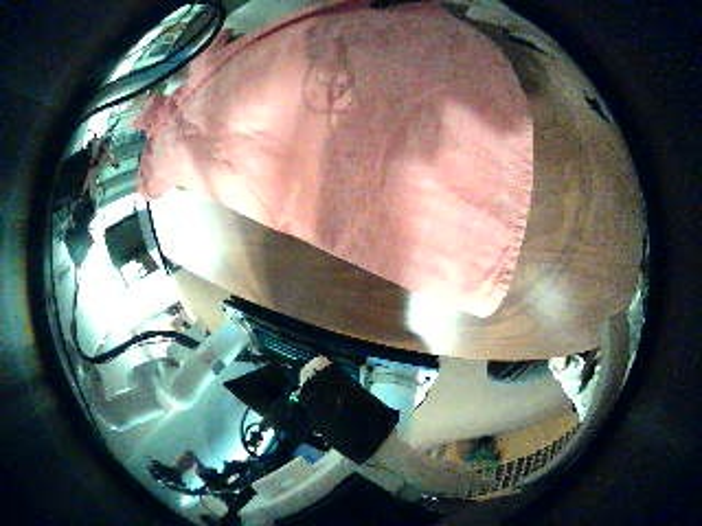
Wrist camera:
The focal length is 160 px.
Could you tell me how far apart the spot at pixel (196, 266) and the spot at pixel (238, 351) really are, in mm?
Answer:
About 266 mm.
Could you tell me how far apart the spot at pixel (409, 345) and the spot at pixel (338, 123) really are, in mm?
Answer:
About 207 mm.
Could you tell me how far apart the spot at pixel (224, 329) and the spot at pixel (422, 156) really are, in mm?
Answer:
About 560 mm.
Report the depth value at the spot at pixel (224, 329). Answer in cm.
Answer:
About 38 cm.
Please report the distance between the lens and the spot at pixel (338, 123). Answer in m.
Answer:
About 0.09 m.
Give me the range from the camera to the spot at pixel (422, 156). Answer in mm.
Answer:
About 88 mm.
